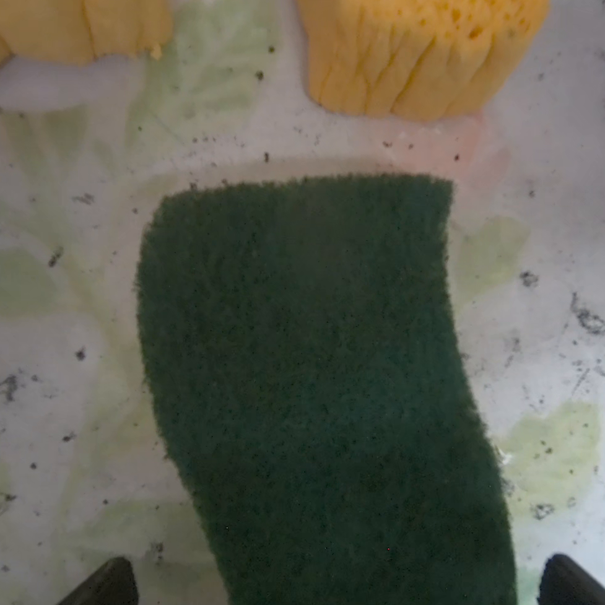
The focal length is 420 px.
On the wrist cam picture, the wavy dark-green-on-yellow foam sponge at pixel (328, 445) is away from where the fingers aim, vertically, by 0.03 m up.
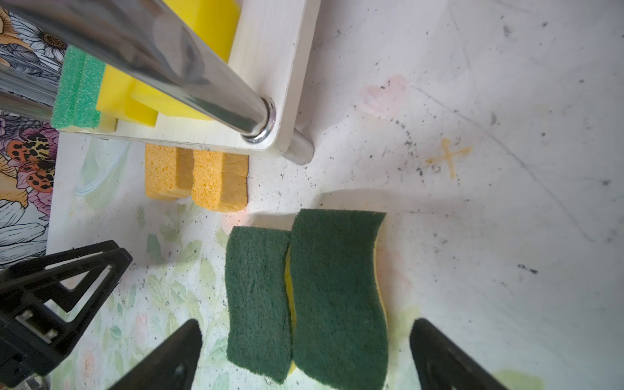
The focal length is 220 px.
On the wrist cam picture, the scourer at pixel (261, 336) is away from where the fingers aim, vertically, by 0.08 m down.
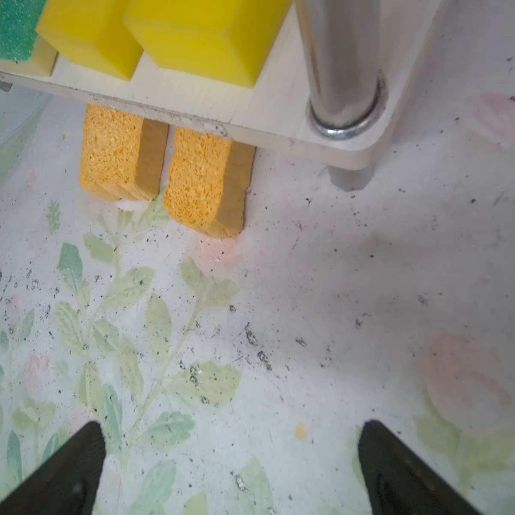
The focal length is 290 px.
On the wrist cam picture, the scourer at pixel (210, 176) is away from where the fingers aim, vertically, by 0.06 m up.
